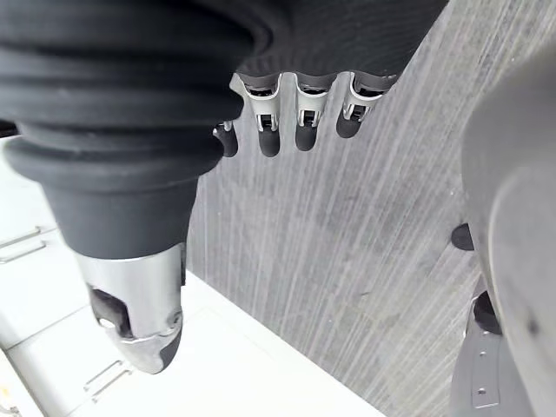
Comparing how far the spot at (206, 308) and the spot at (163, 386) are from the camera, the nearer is the spot at (163, 386).
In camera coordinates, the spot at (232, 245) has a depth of one hundred eight centimetres.
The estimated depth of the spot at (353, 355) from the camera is ninety-one centimetres.
